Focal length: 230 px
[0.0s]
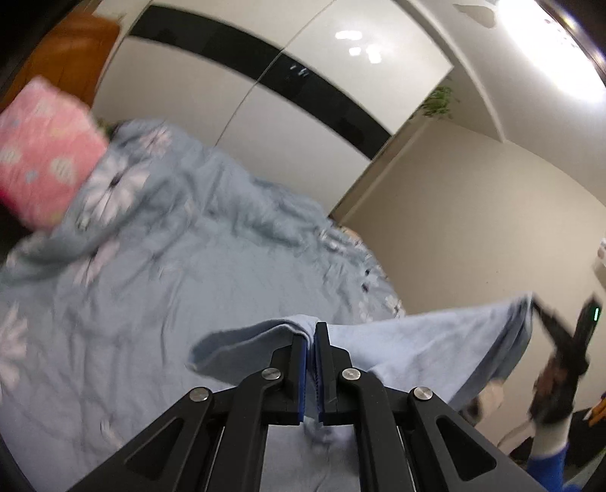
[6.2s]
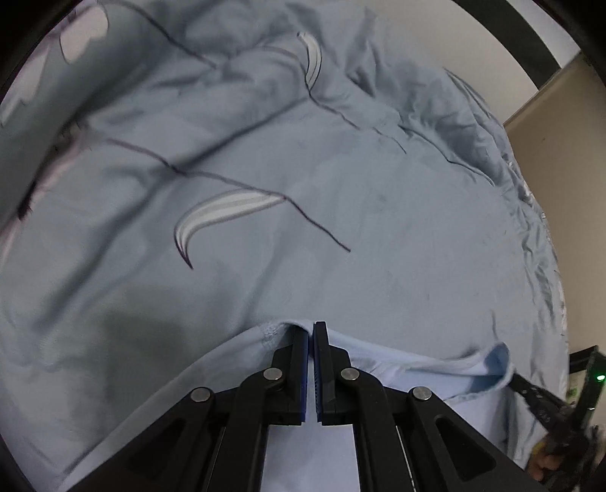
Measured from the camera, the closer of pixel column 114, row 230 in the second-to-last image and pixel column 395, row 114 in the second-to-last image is pixel column 114, row 230 in the second-to-last image.
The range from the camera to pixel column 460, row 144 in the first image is 2.121 m.
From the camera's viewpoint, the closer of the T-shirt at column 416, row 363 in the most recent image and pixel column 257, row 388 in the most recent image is pixel column 257, row 388 in the most recent image.
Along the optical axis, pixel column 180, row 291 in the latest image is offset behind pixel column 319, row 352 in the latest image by 0.034 m.
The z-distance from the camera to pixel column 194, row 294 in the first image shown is 0.490 m.
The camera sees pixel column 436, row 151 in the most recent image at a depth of 0.300 m.
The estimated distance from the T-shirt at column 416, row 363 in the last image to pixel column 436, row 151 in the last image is 0.328 m.
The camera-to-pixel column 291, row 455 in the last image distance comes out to 0.103 m.
